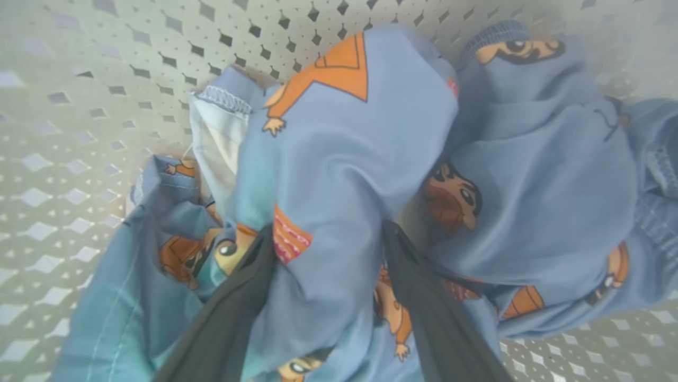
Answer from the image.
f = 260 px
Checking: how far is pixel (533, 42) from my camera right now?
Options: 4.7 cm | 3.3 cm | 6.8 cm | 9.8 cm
9.8 cm
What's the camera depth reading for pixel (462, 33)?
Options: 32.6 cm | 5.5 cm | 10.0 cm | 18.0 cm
10.0 cm
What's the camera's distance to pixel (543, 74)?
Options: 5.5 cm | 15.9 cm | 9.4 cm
9.4 cm
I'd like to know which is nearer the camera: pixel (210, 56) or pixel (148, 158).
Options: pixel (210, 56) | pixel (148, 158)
pixel (210, 56)
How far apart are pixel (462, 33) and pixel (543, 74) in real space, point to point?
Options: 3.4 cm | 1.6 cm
3.4 cm
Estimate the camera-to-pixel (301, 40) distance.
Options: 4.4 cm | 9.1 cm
9.1 cm
